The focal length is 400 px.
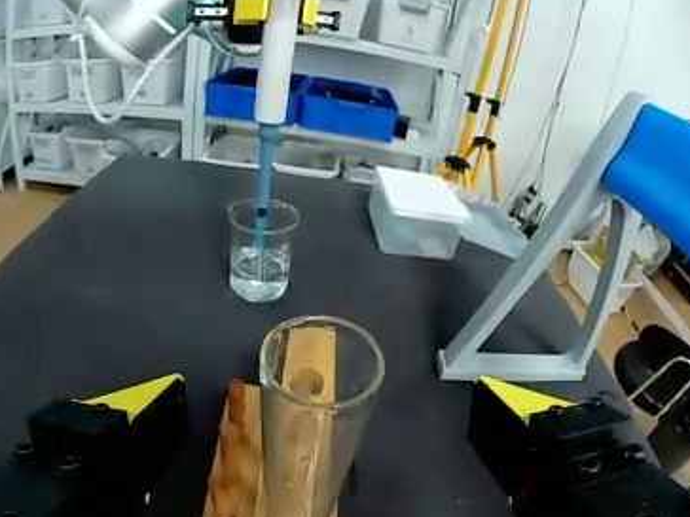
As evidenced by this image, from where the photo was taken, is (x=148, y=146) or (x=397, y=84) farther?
(x=397, y=84)

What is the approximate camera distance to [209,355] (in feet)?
1.02

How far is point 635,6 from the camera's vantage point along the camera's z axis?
1.73 m

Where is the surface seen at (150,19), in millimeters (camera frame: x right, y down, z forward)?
(-242, -297, 391)

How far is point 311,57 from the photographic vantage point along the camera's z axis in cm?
200.8

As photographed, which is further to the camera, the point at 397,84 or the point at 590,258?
the point at 397,84

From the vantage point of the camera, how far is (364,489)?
0.24 metres

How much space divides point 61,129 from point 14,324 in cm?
218.6

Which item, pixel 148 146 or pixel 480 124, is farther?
pixel 480 124

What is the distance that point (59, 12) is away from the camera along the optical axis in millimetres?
1321

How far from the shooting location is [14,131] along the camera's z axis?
160.4cm

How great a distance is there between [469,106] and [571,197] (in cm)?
143.8

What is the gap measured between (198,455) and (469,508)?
0.624 feet

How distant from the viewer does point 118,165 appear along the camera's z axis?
575 mm

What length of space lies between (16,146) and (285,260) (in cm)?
234.5

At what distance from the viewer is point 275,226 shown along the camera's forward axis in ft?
1.24

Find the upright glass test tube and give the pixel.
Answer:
(321, 434)

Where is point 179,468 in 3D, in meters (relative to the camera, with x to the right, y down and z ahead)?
(-0.108, 0.140, 0.222)
